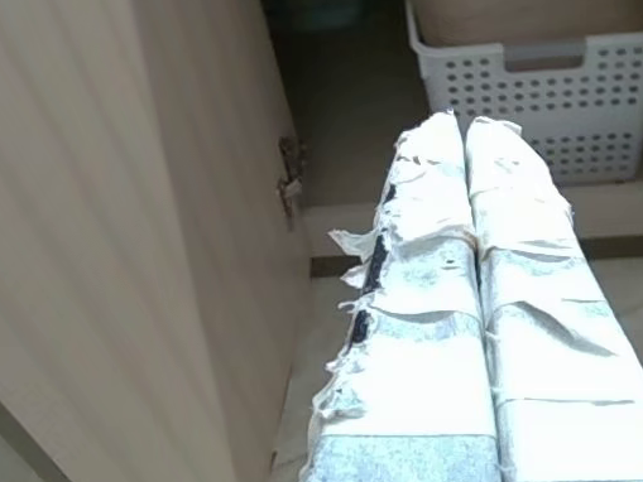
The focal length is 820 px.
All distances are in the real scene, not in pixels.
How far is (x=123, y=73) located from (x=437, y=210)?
437mm

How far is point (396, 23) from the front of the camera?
114.6 cm

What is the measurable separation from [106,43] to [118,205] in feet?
0.315

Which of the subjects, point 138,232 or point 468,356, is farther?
point 138,232

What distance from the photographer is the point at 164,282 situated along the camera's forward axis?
1.871ft

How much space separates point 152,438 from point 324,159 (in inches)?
20.51

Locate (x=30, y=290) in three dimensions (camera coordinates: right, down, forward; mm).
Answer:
(-144, 24, 428)

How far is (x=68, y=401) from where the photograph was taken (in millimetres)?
462

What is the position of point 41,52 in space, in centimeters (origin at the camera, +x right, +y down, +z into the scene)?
(-14.2, -9.7, 42.9)

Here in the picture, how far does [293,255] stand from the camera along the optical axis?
0.873m

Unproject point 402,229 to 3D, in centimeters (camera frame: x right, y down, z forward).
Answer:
(1.0, -0.2, 10.0)

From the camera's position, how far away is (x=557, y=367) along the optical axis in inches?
3.16

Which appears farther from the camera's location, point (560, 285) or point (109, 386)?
point (109, 386)

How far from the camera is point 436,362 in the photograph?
0.269ft

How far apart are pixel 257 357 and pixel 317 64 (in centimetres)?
50.9

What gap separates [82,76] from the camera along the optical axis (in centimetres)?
46.7

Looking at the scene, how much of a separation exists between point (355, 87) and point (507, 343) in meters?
1.019

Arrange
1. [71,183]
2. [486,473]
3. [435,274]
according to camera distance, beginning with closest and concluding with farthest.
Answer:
[486,473]
[435,274]
[71,183]

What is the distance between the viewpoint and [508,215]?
0.100 m

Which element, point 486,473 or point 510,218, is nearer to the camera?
point 486,473

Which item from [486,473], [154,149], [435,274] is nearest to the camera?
[486,473]

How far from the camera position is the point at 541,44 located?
2.529 ft
